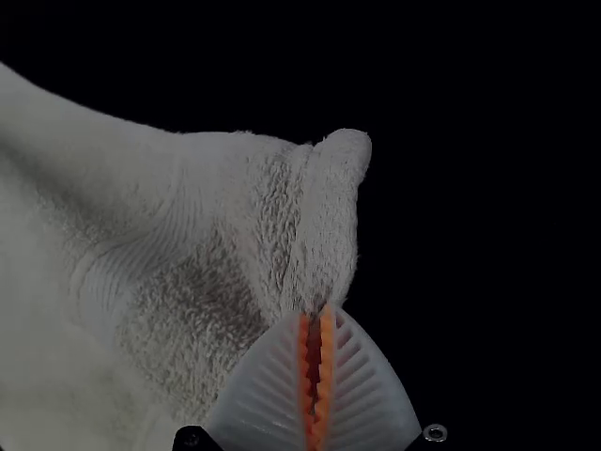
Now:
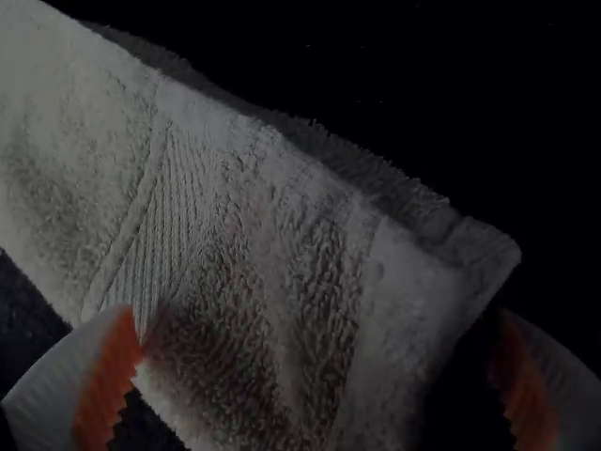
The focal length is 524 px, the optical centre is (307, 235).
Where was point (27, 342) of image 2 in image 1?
out of view
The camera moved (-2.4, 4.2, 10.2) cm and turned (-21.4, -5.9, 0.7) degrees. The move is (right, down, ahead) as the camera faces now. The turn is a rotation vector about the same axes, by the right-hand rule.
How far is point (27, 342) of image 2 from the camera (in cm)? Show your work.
In image 1: out of view, so can't triangulate
Estimated depth ≈ 19.9 cm
